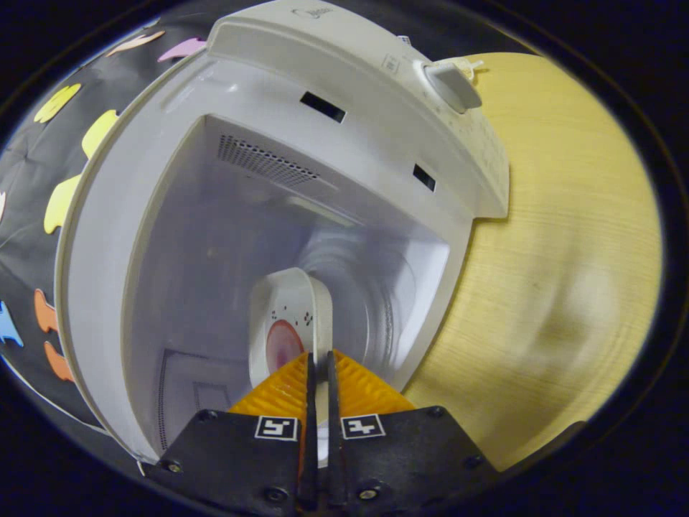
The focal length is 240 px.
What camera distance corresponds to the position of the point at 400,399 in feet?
0.268

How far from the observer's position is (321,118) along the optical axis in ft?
0.292

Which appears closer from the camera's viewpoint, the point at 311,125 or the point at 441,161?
the point at 311,125

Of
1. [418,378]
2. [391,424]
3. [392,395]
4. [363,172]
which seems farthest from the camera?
[418,378]

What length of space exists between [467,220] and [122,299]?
0.740ft

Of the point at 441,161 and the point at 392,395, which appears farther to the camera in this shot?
the point at 441,161

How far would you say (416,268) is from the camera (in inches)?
7.04

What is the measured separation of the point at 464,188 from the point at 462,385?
174mm

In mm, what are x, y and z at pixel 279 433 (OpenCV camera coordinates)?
(-17, 62, 50)

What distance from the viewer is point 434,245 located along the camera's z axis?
0.169 m

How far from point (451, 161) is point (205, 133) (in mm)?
133

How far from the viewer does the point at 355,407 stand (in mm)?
77

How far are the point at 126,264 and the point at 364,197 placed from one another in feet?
0.387

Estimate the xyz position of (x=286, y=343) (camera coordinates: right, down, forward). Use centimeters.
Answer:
(-4.6, 8.0, 17.4)

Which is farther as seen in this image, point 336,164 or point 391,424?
point 336,164

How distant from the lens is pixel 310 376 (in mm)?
105

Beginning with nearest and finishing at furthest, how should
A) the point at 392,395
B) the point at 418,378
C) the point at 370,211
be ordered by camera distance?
the point at 392,395 → the point at 370,211 → the point at 418,378

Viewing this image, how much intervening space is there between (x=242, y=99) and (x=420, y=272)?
0.561 feet

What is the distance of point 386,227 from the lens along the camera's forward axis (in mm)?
172

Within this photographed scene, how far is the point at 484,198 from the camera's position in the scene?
0.143 metres

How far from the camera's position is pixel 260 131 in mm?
75

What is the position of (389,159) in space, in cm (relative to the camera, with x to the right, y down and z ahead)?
(2.6, -6.1, 11.5)

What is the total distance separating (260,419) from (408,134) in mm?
162
